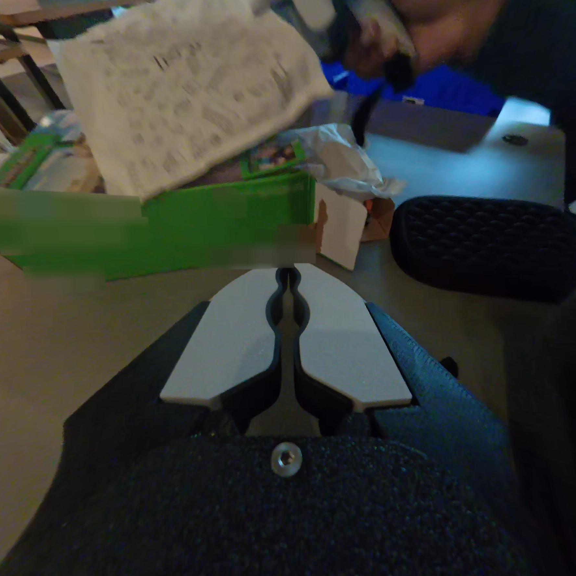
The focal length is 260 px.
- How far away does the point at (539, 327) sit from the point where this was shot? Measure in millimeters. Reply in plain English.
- It's 217 mm away.
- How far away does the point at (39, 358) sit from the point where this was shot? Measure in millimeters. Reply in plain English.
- It's 222 mm away.
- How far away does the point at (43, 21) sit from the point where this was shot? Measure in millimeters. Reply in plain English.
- It's 1133 mm away.
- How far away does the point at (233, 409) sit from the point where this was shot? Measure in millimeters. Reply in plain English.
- It's 67 mm away.
